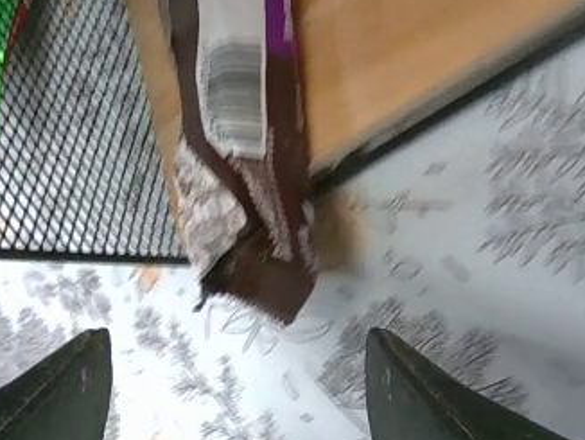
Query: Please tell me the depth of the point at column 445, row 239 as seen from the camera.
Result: Roughly 7.3 inches from the viewpoint.
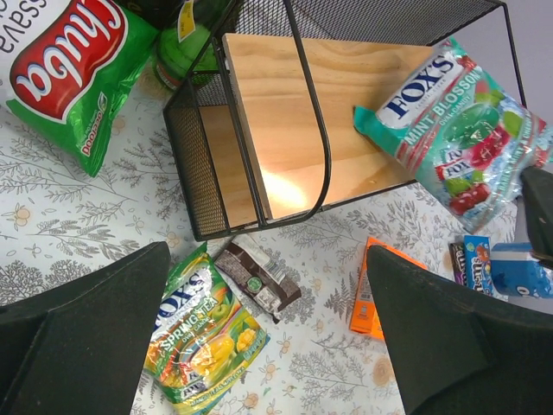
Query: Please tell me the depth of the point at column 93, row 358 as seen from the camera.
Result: Roughly 3.5 inches from the viewpoint.
